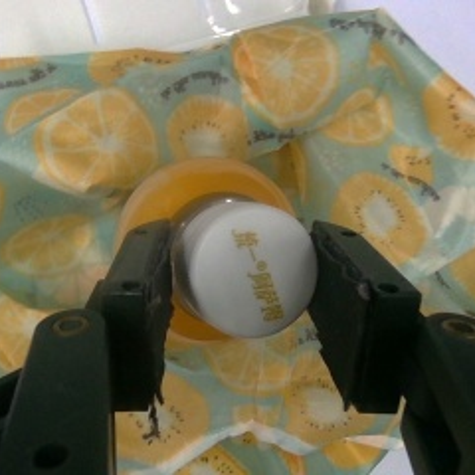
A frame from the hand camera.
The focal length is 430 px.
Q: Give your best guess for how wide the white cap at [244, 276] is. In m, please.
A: I'd say 0.031 metres.
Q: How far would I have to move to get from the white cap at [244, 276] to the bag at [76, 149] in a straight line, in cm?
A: Roughly 9.6 centimetres.
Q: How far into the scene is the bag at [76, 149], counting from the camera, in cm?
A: Approximately 15.8 centimetres.
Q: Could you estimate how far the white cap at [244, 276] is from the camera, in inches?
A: Looks like 3.5 inches.
